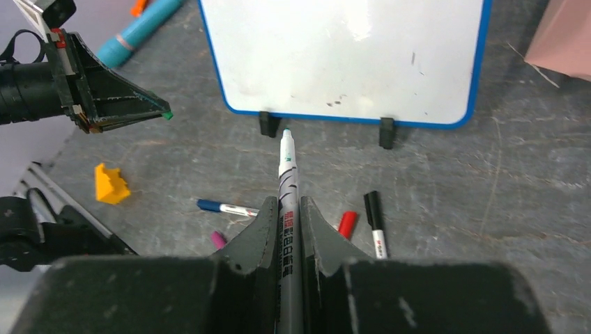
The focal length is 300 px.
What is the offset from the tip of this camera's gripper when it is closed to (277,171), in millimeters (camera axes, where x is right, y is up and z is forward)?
(-20, 13, 231)

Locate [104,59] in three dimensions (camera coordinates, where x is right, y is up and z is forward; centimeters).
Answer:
(-37.6, 21.6, 59.2)

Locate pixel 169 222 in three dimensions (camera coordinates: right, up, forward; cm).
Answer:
(-18.1, -7.9, 43.5)

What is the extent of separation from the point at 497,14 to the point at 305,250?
0.373 m

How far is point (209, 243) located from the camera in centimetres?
39.3

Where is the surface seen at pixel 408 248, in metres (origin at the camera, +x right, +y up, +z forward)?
(0.111, -0.078, 0.290)

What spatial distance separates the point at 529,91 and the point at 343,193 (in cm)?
20.5

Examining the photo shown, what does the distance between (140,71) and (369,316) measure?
2.193ft

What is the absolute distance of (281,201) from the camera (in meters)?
0.132

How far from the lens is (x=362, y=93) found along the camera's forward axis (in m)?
0.310

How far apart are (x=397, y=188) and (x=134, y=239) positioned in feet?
1.272

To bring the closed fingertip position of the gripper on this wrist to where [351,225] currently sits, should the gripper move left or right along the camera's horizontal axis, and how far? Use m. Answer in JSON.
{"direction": "right", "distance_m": 0.061}

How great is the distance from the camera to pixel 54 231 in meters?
0.438

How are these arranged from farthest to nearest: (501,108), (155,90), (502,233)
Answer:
(155,90) → (501,108) → (502,233)

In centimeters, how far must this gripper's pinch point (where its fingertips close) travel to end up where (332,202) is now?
19.4

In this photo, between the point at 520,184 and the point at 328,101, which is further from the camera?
the point at 328,101

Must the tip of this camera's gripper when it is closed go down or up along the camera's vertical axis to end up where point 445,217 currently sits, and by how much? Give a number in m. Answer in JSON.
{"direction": "down", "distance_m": 0.030}

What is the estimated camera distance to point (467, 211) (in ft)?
0.912

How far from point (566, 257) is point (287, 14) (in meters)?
0.328

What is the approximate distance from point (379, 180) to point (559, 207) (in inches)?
5.95

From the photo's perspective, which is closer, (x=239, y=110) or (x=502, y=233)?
(x=502, y=233)

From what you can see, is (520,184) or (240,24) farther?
(240,24)

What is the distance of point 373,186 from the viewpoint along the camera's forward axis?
0.323m

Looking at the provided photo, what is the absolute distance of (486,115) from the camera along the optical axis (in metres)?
0.295

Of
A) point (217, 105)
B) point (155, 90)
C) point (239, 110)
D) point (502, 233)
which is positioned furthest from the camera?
point (155, 90)

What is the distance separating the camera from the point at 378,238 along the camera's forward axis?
0.296 m

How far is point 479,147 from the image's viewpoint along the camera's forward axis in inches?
11.42
